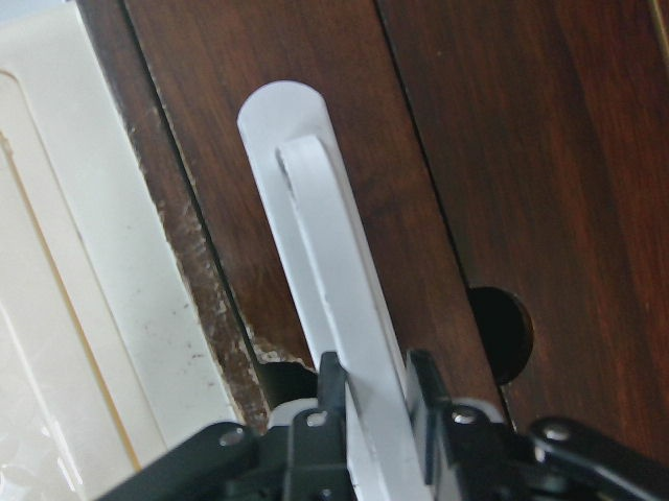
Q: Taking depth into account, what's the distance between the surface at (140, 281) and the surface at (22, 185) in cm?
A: 5.0
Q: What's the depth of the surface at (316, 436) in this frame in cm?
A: 10.1
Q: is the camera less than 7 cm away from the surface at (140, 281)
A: No.
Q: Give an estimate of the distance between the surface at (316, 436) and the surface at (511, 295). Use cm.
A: 10.6
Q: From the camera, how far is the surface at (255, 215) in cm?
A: 16.6
